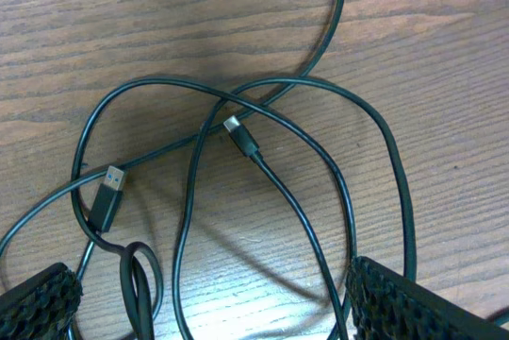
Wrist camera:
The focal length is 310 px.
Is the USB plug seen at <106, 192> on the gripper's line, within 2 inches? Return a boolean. false
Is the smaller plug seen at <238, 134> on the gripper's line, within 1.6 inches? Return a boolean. true
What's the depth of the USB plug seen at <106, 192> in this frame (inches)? 7.2 inches
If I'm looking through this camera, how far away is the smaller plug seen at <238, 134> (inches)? 7.1 inches
